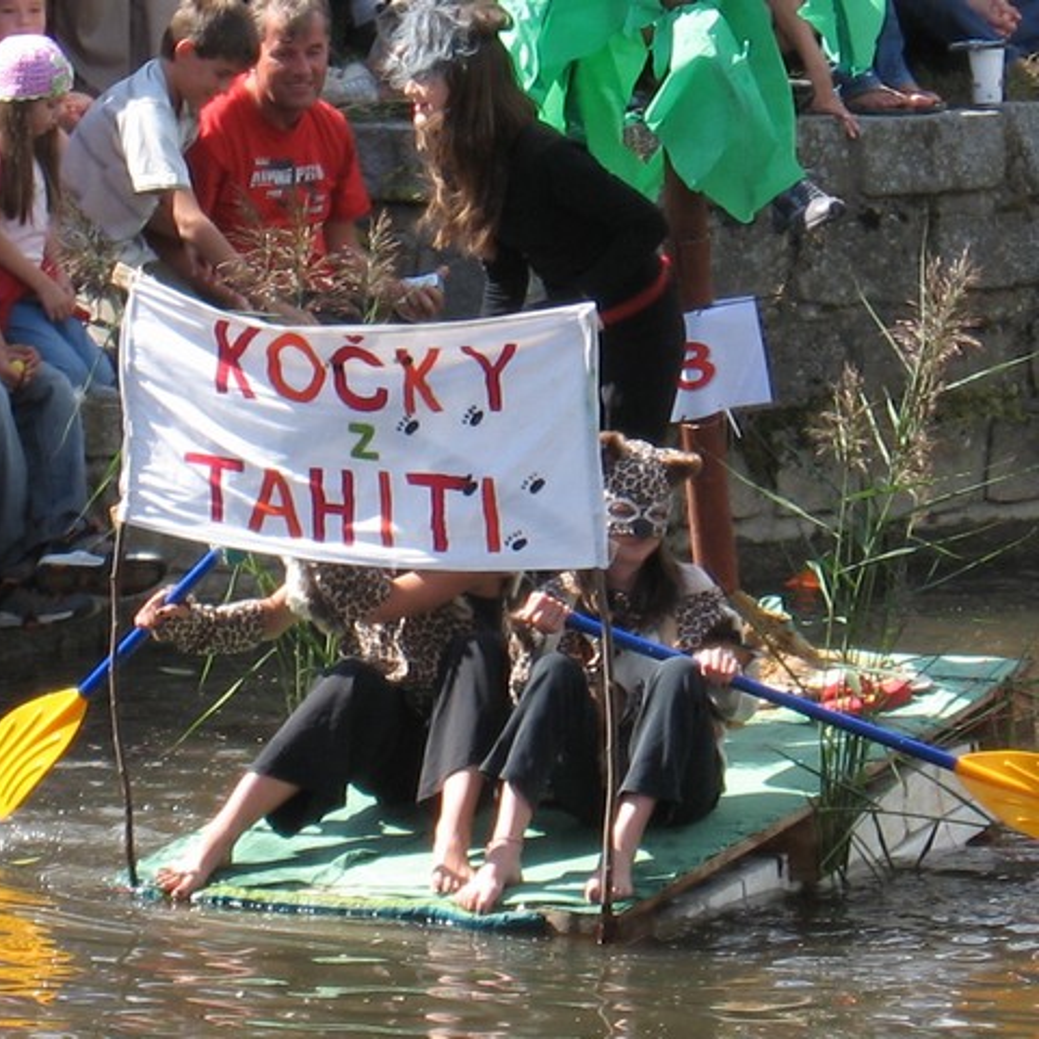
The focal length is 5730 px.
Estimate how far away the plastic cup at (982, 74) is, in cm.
2139.7
